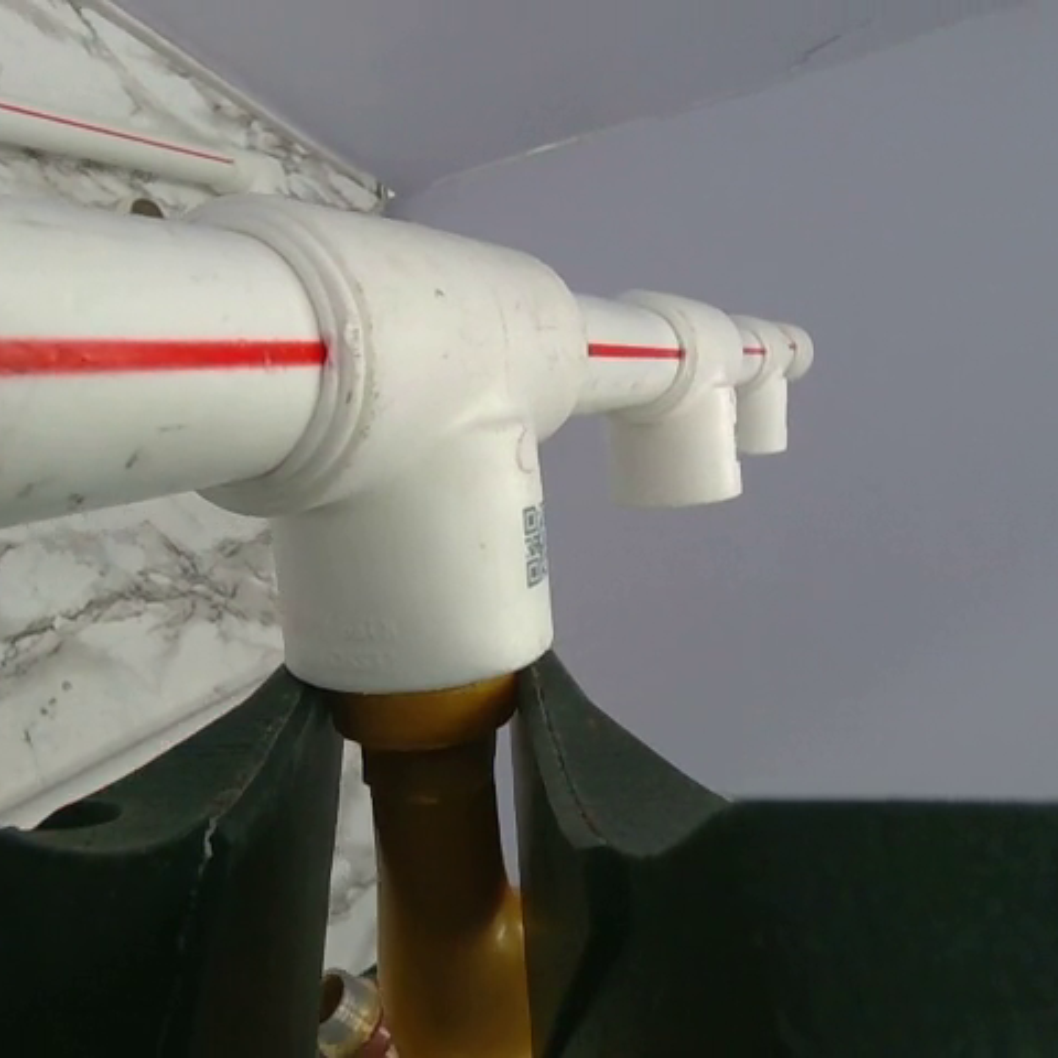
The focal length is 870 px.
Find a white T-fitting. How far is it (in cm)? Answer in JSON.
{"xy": [404, 508], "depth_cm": 10.7}
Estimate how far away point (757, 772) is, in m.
0.709
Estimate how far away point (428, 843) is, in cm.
11.9
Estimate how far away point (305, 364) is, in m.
0.090
